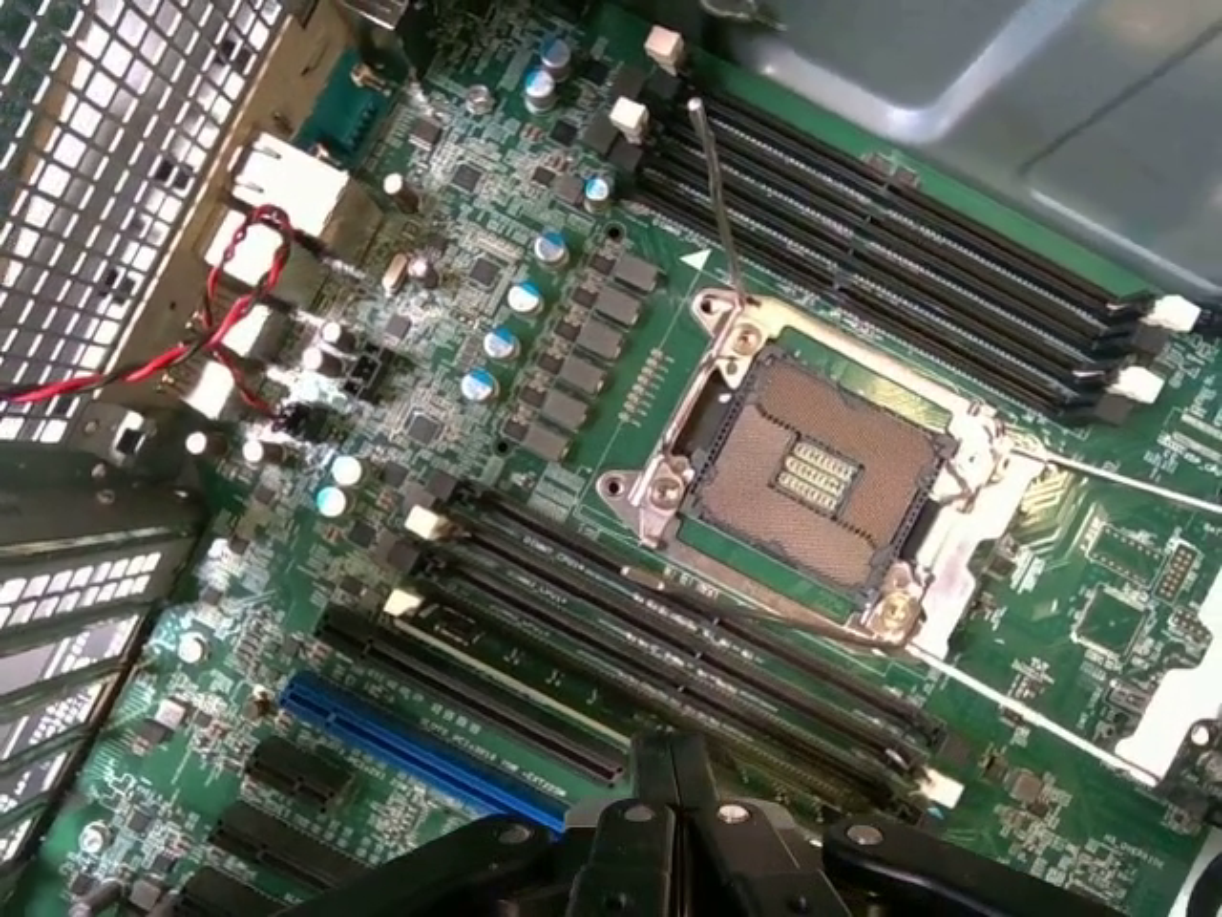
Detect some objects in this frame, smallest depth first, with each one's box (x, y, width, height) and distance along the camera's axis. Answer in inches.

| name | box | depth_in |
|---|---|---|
| cylindrical capacitor | [319, 321, 38, 31] | 7.7 |
| cylindrical capacitor | [382, 172, 38, 42] | 7.7 |
| cylindrical capacitor | [407, 256, 34, 34] | 7.7 |
| cylindrical capacitor | [302, 346, 44, 32] | 7.7 |
| blue PCI slot | [281, 672, 282, 161] | 7.7 |
| black RAM slot | [210, 800, 157, 90] | 7.7 |
| black RAM slot | [315, 606, 311, 179] | 7.8 |
| black RAM slot | [246, 736, 105, 72] | 7.8 |
| cylindrical capacitor | [506, 281, 38, 34] | 7.8 |
| cylindrical capacitor | [483, 327, 38, 34] | 7.8 |
| cylindrical capacitor | [460, 369, 38, 34] | 7.8 |
| cylindrical capacitor | [533, 231, 36, 38] | 7.8 |
| cylindrical capacitor | [584, 176, 29, 38] | 7.8 |
| cylindrical capacitor | [540, 36, 33, 46] | 7.8 |
| cylindrical capacitor | [315, 485, 36, 33] | 7.8 |
| cylindrical capacitor | [330, 455, 35, 32] | 7.8 |
| cylindrical capacitor | [523, 69, 35, 46] | 7.8 |
| green computer motherboard | [11, 6, 1211, 911] | 8.1 |

